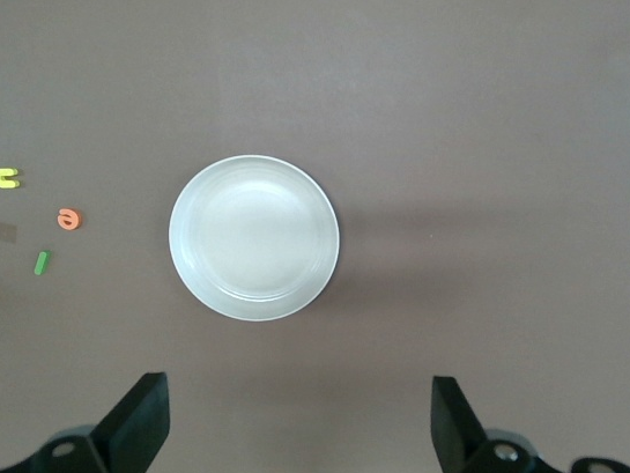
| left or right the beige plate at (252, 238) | left |
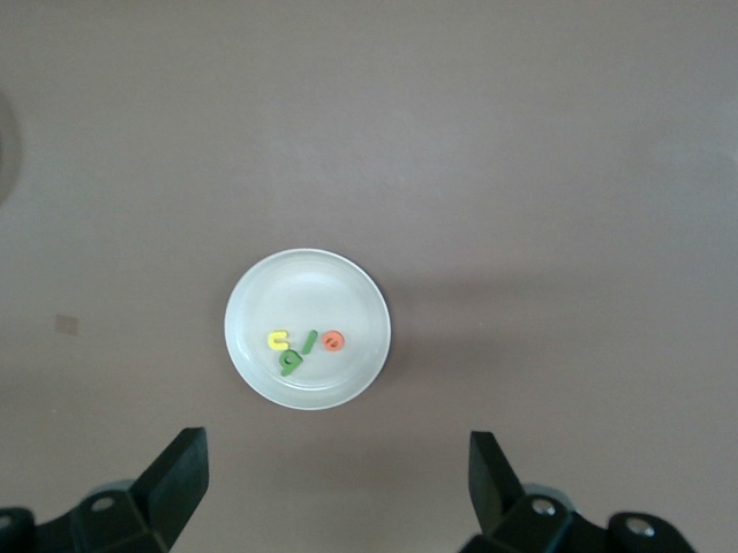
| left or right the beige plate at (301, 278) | left |
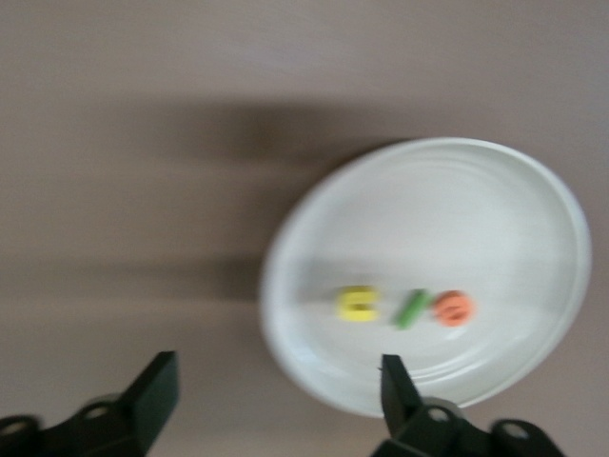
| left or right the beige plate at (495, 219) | right |
